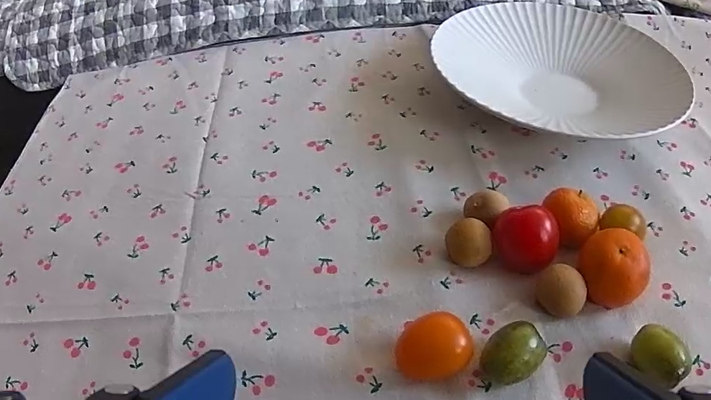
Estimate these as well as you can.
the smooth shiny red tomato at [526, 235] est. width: 3.8 cm.
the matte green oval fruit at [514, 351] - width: 3.3 cm.
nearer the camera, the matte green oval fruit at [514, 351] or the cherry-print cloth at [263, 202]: The matte green oval fruit.
